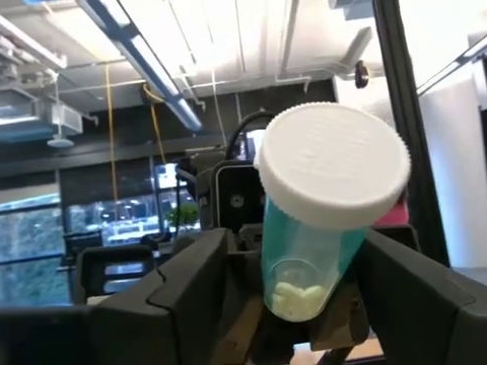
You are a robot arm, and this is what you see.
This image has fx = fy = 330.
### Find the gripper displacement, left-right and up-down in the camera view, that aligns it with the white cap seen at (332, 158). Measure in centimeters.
right by 0.1 and up by 4.2

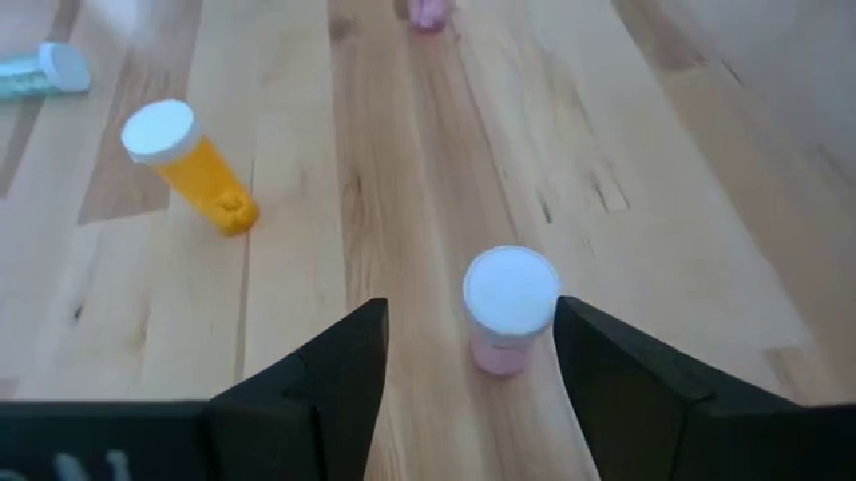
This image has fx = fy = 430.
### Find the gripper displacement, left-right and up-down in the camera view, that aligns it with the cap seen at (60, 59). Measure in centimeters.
left by 22.8 and up by 6.8

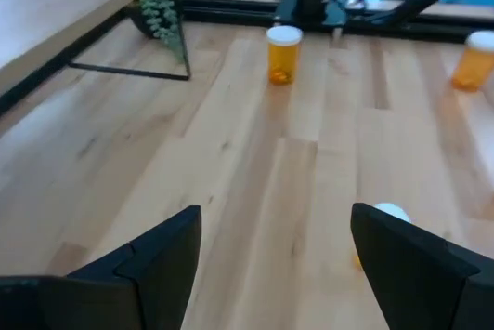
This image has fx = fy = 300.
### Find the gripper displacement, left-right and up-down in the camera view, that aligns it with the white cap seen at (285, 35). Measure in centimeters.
right by 3.7 and up by 8.1

